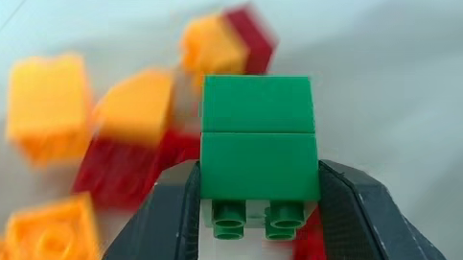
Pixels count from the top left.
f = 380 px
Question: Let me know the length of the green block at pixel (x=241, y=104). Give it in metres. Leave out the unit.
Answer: 0.030

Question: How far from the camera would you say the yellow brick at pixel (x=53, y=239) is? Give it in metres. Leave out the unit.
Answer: 0.136

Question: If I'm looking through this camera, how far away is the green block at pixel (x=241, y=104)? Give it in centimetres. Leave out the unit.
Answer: 10.3

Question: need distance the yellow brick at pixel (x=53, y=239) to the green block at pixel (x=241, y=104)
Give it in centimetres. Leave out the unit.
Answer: 8.7

